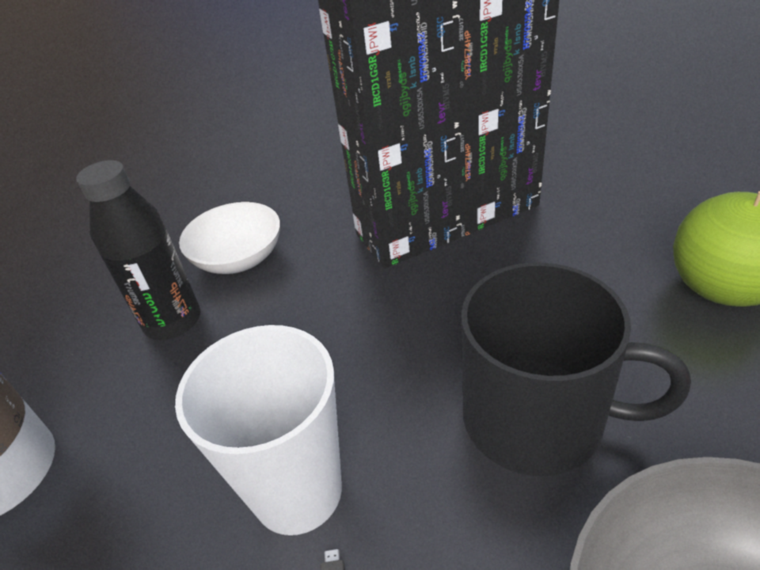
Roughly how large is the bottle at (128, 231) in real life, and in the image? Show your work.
Real size ≈ 14.2 cm
Endpoints: (92, 164), (183, 333)
Size in pixels = √((183 - 92)² + (333 - 164)²) = 192 px
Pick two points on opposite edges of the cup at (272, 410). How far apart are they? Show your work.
Real size ≈ 11.1 cm
Endpoints: (215, 343), (340, 490)
Size in pixels = √((340 - 215)² + (490 - 343)²) = 193 px
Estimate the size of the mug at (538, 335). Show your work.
Real size ≈ 11.5 cm
Endpoints: (500, 269), (600, 440)
Size in pixels = √((600 - 500)² + (440 - 269)²) = 198 px
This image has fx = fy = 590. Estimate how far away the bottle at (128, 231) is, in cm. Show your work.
Depth = focal length · real size / size in pixels = 590 · 14.2 / 192 = 43.6 cm
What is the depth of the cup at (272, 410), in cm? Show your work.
Depth = focal length · real size / size in pixels = 590 · 11.1 / 193 = 33.9 cm
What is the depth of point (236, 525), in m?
0.345
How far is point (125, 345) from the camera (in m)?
0.463
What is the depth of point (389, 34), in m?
0.377
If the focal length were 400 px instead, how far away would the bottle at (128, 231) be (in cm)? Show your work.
Depth = focal length · real size / size in pixels = 400 · 14.2 / 192 = 29.6 cm
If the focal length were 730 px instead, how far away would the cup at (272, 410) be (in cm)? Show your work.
Depth = focal length · real size / size in pixels = 730 · 11.1 / 193 = 42.0 cm
